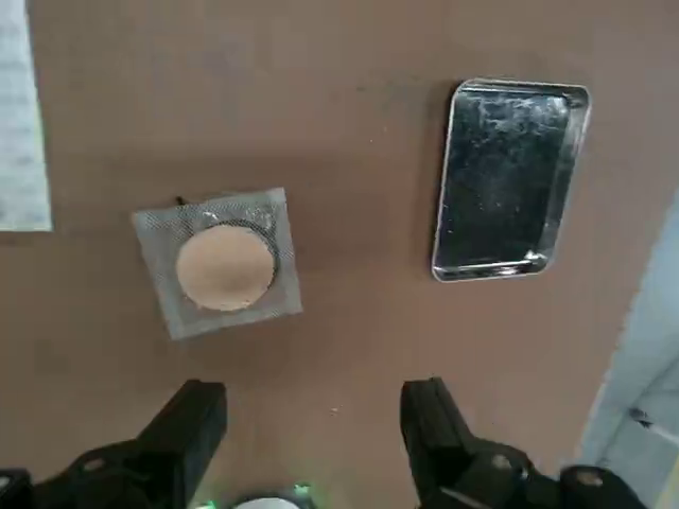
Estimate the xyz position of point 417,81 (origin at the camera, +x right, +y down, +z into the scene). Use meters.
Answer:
(0.087, -0.208, 0.479)

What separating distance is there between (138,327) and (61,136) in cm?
22.6

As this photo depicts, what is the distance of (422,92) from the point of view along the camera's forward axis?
1.593 ft

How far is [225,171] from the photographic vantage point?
45.7cm

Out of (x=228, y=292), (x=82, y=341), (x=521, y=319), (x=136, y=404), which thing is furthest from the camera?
(x=521, y=319)

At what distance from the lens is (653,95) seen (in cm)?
57.7

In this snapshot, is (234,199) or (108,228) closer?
(234,199)

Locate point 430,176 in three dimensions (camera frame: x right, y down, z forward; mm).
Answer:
(112, -106, 528)

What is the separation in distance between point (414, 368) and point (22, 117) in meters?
0.576

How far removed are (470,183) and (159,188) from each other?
0.384 meters

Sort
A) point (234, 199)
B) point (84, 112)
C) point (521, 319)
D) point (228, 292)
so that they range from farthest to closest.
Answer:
point (521, 319)
point (84, 112)
point (228, 292)
point (234, 199)

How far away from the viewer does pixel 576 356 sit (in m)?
0.740

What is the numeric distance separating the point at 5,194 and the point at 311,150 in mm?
311

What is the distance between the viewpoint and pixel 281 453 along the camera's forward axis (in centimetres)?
63.2

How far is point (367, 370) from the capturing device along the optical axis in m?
0.618

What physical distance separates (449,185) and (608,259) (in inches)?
13.40

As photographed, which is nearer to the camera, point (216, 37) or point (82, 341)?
point (216, 37)

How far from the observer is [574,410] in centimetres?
79.8

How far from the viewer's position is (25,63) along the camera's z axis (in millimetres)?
373

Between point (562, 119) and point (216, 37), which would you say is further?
point (562, 119)

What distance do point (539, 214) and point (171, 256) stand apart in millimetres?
504

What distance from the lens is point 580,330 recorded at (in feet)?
2.350

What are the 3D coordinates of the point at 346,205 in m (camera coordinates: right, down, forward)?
(0.004, -0.067, 0.511)
